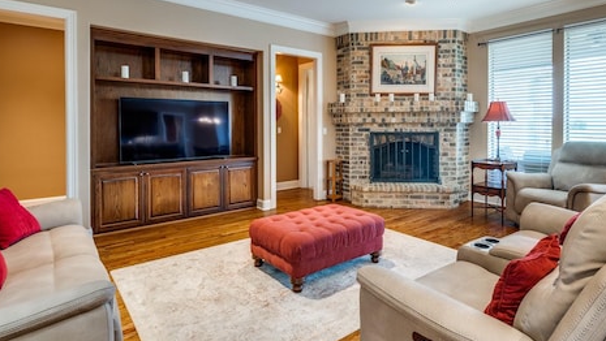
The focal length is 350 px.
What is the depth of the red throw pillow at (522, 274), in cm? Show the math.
Endpoints: (555, 234), (492, 317)
Actual size ≈ 35.8 cm
Size in pixels = √((555 - 492)² + (317 - 234)²) = 104 px
Distance = focal length × actual size / size in pixels = 350 × 35.8 / 104 = 120.5 cm
